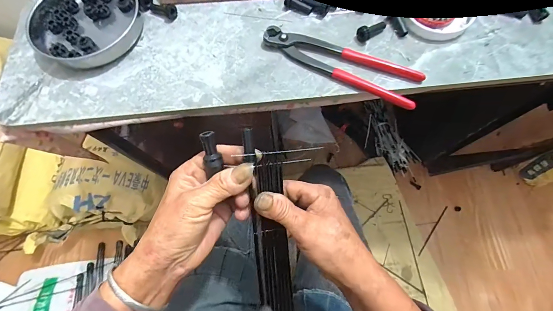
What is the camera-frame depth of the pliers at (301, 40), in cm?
33.9
